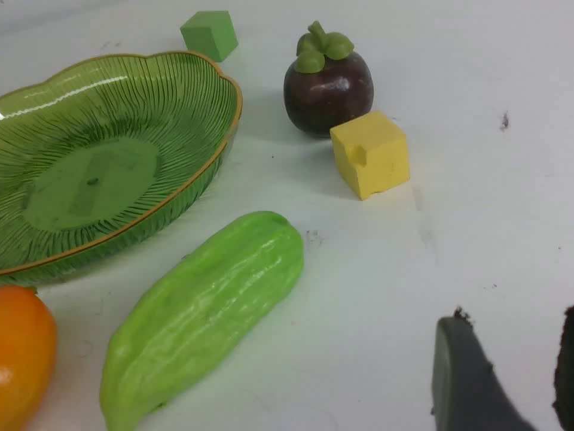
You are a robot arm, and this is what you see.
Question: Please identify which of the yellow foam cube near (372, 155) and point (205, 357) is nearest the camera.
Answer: Point (205, 357).

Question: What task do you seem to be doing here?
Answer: Probably picking up tabletop objects

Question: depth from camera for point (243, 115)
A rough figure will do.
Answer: Approx. 44 cm.

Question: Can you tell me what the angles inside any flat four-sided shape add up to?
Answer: They add up to 360 degrees.

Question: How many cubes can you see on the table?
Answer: There are two cubes.

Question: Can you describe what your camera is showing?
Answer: A white surface holds a green ribbed dish, a long green toy vegetable, a dark purple mangosteen, an orange rounded object, and a yellow and a green cube, with dark gripper fingers at the lower right.

